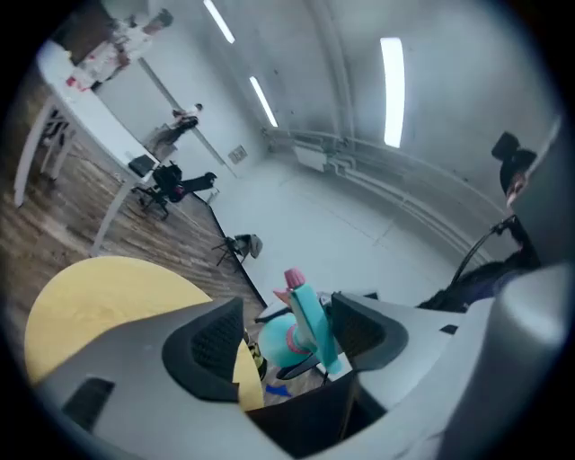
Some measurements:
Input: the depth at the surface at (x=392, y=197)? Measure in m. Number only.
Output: 2.06
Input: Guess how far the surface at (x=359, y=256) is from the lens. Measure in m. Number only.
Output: 2.31
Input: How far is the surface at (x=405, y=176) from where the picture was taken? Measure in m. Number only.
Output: 2.15
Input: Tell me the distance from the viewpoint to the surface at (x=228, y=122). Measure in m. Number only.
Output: 3.58
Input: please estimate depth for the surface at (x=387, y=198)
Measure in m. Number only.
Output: 2.16
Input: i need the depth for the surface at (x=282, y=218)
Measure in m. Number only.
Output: 3.33
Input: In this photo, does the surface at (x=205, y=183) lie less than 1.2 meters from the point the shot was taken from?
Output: Nope.
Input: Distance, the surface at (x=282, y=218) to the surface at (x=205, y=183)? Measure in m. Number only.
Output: 1.87
